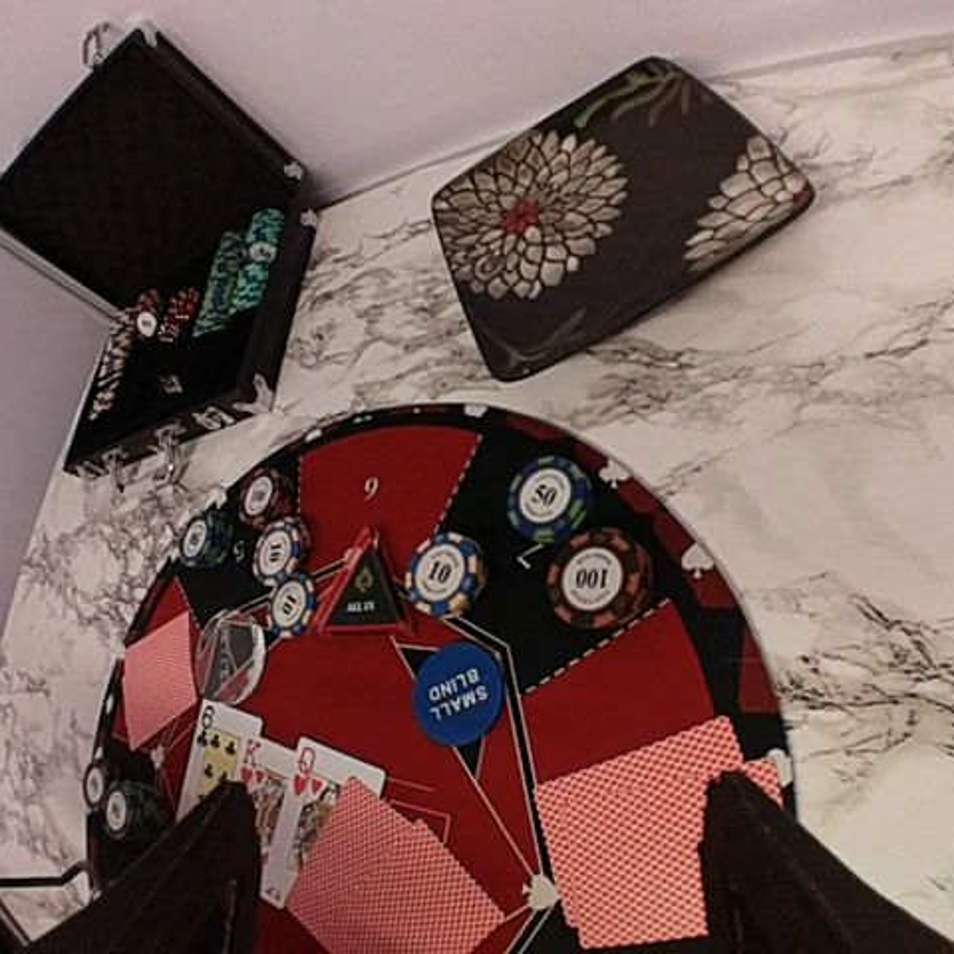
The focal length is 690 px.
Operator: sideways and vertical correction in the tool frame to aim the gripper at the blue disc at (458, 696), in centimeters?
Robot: Left by 0.8cm; down by 13.6cm.
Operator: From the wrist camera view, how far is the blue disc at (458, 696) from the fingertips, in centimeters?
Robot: 21.4cm.
